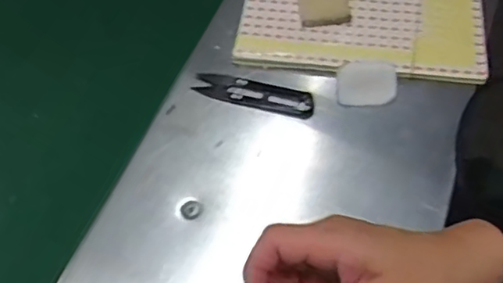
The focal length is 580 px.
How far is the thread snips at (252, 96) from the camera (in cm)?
47.5
